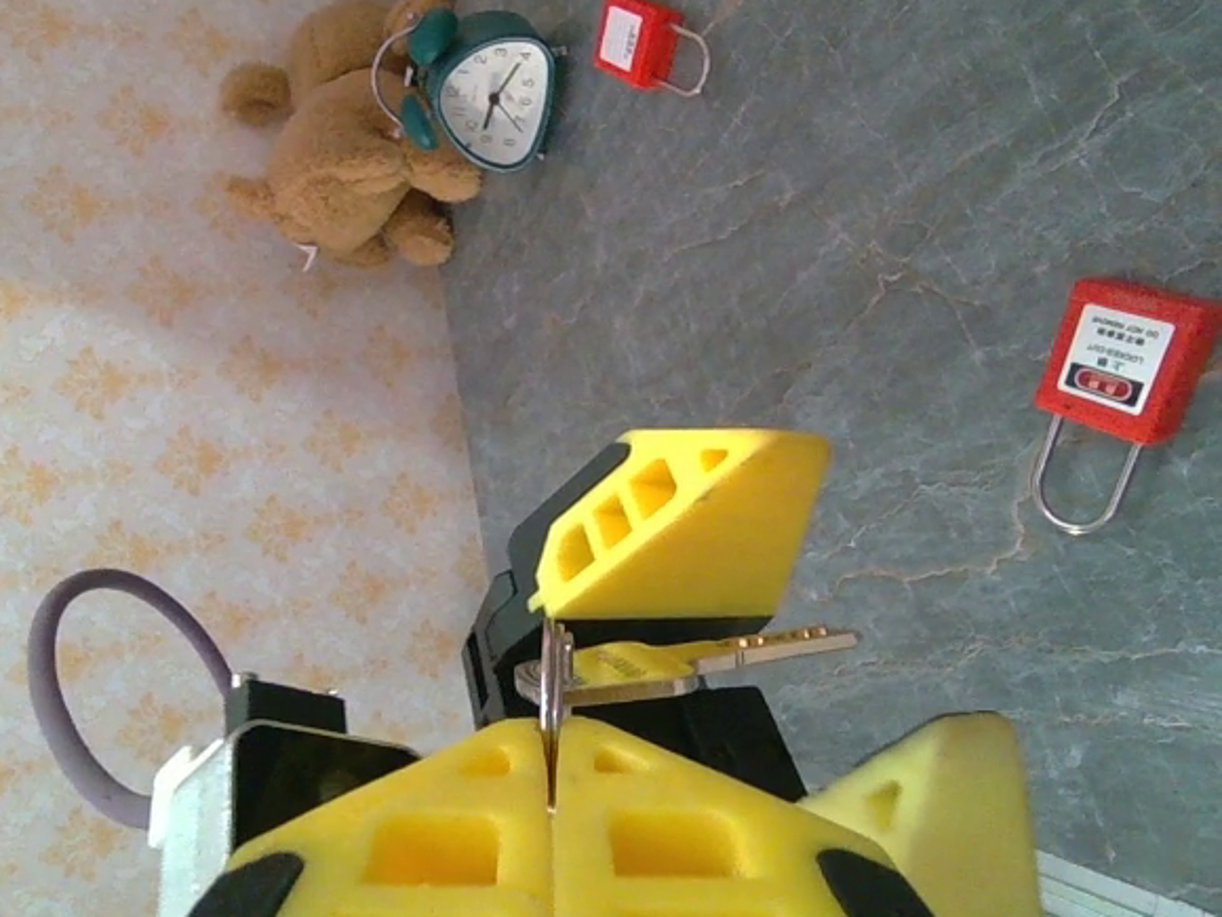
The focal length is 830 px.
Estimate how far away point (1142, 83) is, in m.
0.261
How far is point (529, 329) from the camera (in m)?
0.607
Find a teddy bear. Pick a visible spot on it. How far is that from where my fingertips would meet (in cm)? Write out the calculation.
Where the fingertips would meet: at (559, 760), depth ≈ 9.3 cm
Teddy bear: at (348, 188), depth ≈ 60.3 cm
Forward = object depth - fingertip depth = 60.3 - 9.3 = 51.0 cm
Right of the fingertips ≈ -15.3 cm
Down from the fingertips ≈ -22.8 cm
Total distance = √(forward² + right² + down²) = √(51.0² + (-15.3)² + (-22.8)²) = 57.9 cm
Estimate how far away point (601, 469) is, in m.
0.171
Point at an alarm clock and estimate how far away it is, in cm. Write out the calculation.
Pixel: (485, 72)
Edges: (447, 138), (488, 11)
Size in the image = √((488 - 447)² + (138 - 11)²) = 133 px
Actual size ≈ 7.9 cm
Depth = focal length · actual size / size in the image = 830 · 7.9 / 133 = 49.3 cm
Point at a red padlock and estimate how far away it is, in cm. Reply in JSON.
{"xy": [1134, 342], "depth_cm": 25.6}
